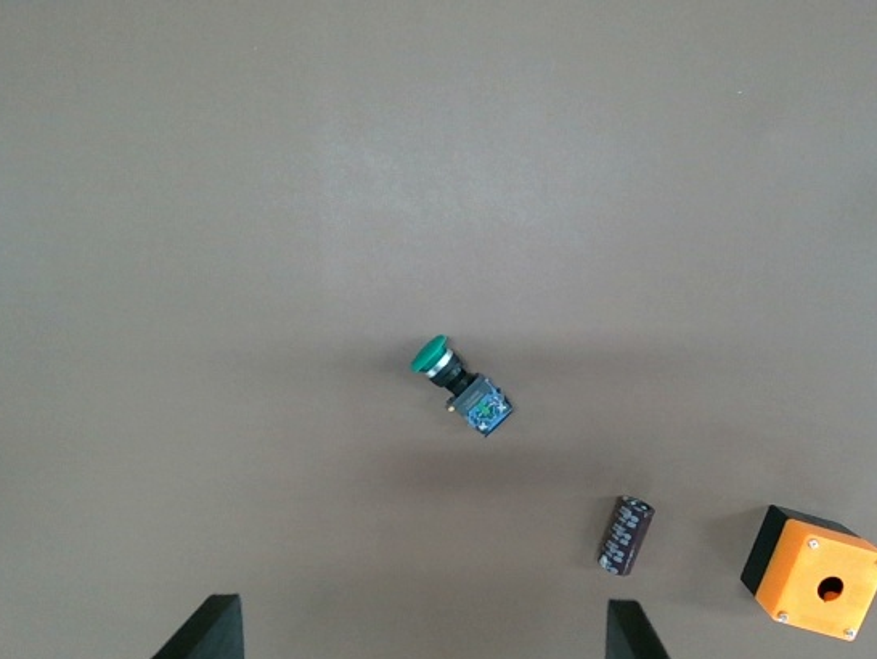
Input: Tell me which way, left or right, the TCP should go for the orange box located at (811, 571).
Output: My answer: right.
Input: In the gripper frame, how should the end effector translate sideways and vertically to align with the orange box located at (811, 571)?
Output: It's 11.2 inches right and 4.8 inches down in the gripper's frame.
